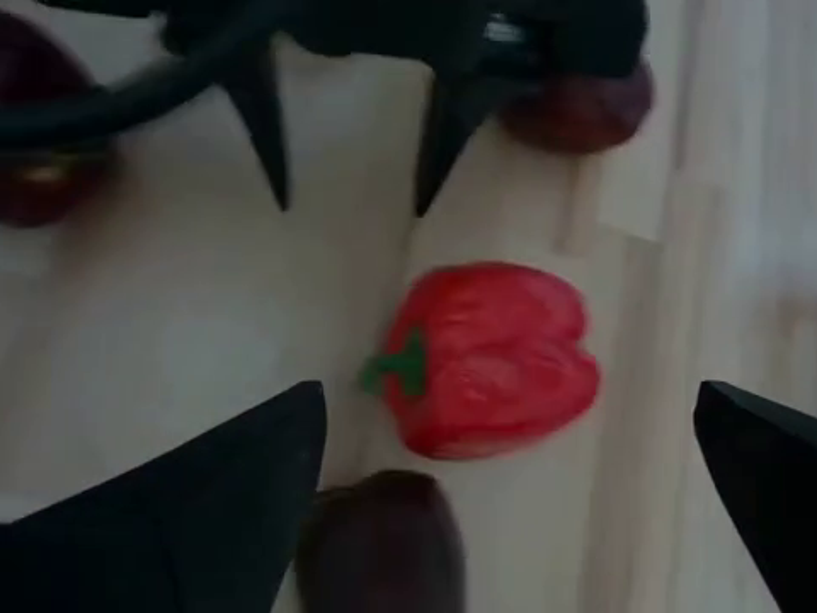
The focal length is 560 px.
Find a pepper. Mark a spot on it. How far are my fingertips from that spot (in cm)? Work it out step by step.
Where the fingertips would meet: pixel (516, 406), depth: about 10.9 cm
Pepper: pixel (485, 356), depth: about 18.9 cm
Ahead = object depth - fingertip depth = 18.9 - 10.9 = 8.0 cm
Right of the fingertips: about -0.3 cm
Down from the fingertips: about -0.3 cm
Straight-line distance = sqrt(ahead^2 + right^2 + down^2) = sqrt(8.0^2 + (-0.3)^2 + (-0.3)^2) = 8.0 cm
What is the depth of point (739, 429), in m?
0.092
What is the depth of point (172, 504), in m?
0.061
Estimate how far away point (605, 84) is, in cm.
25.6
